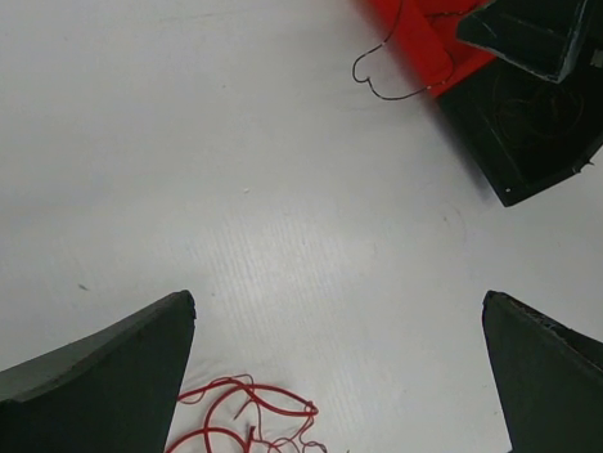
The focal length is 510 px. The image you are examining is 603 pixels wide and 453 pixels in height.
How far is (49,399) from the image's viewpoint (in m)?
0.079

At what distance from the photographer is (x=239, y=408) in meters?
0.384

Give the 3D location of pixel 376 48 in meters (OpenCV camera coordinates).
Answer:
(0.066, -0.157, 0.448)

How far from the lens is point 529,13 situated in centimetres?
28.1

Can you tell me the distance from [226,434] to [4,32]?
0.319m

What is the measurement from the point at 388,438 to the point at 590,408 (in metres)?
0.375

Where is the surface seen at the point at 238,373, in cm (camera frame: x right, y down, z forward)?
(-4.8, 11.3, 38.6)

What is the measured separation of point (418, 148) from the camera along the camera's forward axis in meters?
0.454

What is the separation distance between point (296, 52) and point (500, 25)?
179 millimetres

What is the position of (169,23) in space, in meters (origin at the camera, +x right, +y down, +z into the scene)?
(-0.099, -0.152, 0.392)

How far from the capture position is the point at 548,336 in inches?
3.93

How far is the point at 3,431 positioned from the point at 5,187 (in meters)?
0.325

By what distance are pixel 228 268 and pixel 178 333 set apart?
0.255 m

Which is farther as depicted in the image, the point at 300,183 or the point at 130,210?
the point at 300,183

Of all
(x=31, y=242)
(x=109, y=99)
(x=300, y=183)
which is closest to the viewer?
(x=31, y=242)

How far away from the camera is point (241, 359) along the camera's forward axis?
0.388 m

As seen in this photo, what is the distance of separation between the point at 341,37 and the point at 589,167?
30.5 cm

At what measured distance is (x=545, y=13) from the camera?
0.274 m

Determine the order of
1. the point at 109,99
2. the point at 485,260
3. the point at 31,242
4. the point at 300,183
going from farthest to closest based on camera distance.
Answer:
the point at 485,260 > the point at 300,183 > the point at 109,99 > the point at 31,242

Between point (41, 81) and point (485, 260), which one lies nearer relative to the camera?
point (41, 81)

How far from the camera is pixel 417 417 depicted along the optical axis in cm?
43.2

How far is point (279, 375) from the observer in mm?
397
